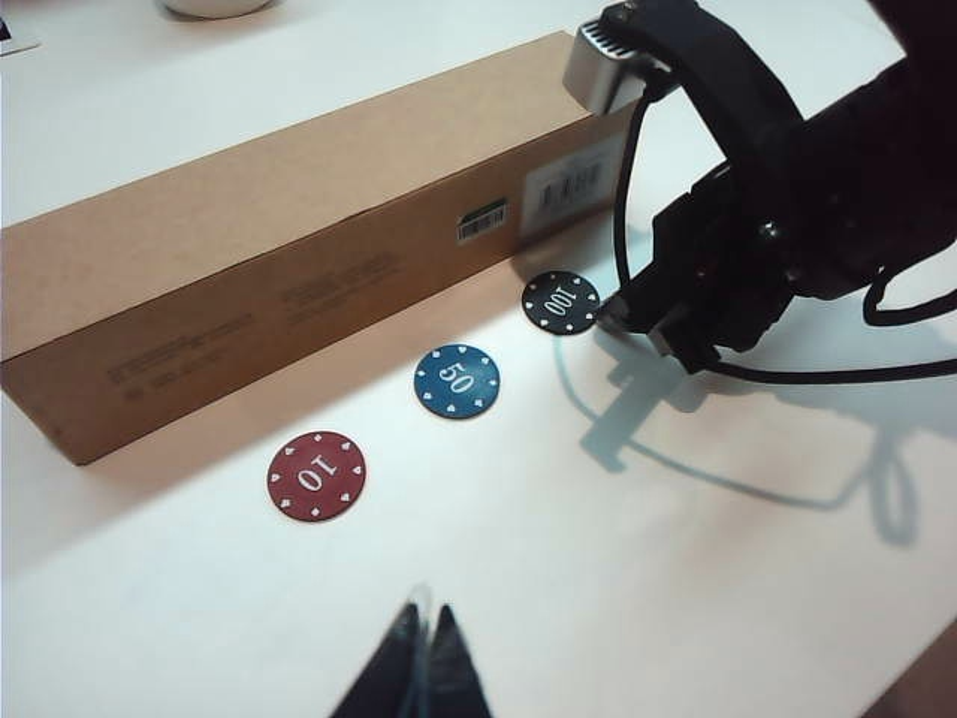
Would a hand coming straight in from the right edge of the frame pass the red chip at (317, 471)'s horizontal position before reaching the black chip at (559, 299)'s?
No.
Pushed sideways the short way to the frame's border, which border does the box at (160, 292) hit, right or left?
Left.
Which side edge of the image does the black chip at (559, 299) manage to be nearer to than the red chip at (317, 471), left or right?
Right.
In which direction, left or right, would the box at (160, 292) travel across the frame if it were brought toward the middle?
Right.
